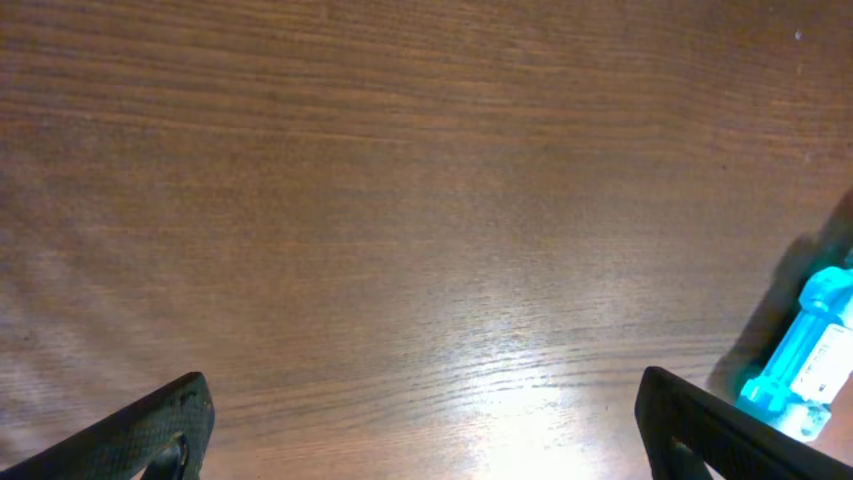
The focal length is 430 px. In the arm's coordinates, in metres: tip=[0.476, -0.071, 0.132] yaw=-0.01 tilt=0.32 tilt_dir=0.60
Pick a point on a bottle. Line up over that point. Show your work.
Bottle: pixel (787, 398)
Going straight down, the gripper lands at: (354, 234)
Offset right in the image ≈ 0.316 m
Offset up in the image ≈ -0.140 m
Image right, in the arm's axes = (cos(yaw), sin(yaw)) = (cos(-0.01), sin(-0.01)) = (1.000, -0.010)
Image up, in the arm's axes = (-sin(yaw), cos(yaw)) = (0.010, 1.000)
Move = offset right × image right + offset up × image up = 0.316 × (1.000, -0.010) + (-0.140) × (0.010, 1.000) = (0.315, -0.143) m
Target = tip + move = (0.476, -0.071) + (0.315, -0.143) = (0.791, -0.214) m
Distance to move = √(0.315² + (-0.143)²) = 0.346 m
Lined up before moving (within 0.02 m)? 0.346 ≥ 0.02, so no
